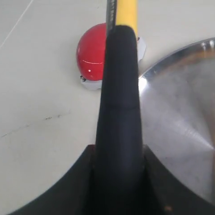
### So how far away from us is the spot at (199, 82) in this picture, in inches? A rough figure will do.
10

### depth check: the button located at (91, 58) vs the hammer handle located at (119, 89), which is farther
button

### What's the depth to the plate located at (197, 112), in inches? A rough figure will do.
10

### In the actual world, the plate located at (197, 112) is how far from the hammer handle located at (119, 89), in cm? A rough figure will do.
18

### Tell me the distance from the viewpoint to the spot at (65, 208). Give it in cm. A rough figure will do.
6

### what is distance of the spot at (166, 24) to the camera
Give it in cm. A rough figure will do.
33

